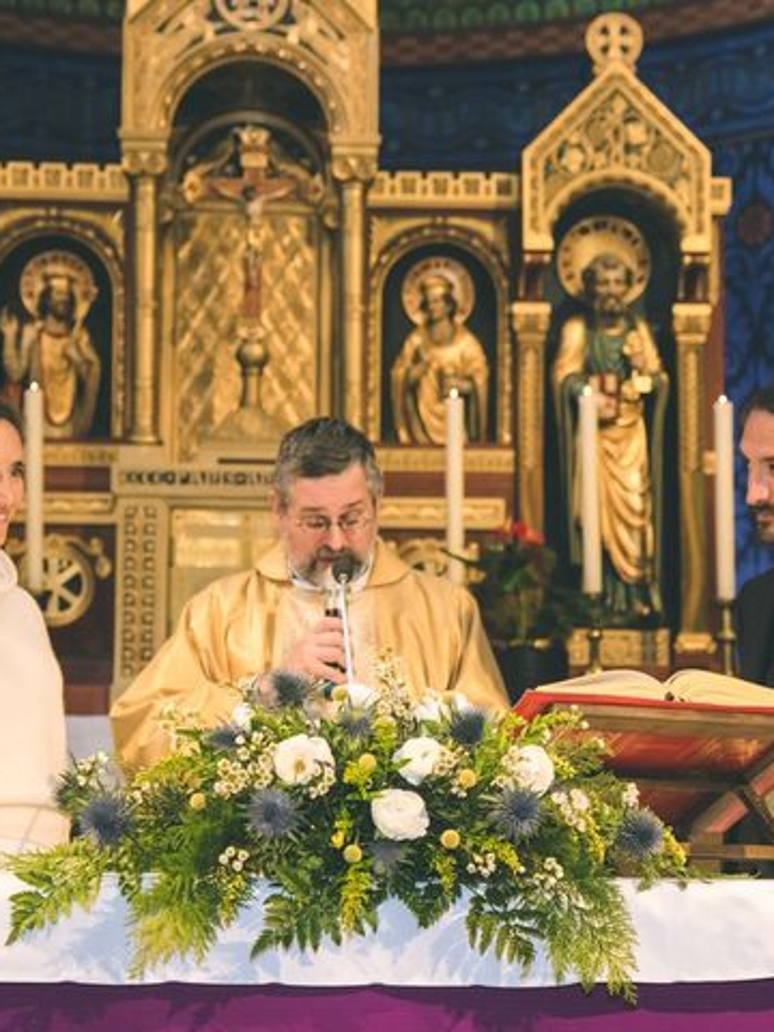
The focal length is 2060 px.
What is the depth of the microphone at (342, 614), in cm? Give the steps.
Edges: (347, 554), (346, 682)
True span across the line of sight: about 23.2 cm
Span in the image = sqrt((347 - 346)^2 + (682 - 554)^2) = 128 px
Depth = focal length * true span / span in the image = 2060 * 23.2 / 128 = 373.4 cm
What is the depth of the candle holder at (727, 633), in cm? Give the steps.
Edges: (725, 600), (727, 675)
True span across the line of sight: about 20.8 cm
Span in the image = sqrt((727 - 725)^2 + (675 - 600)^2) = 75 px
Depth = focal length * true span / span in the image = 2060 * 20.8 / 75 = 571.3 cm
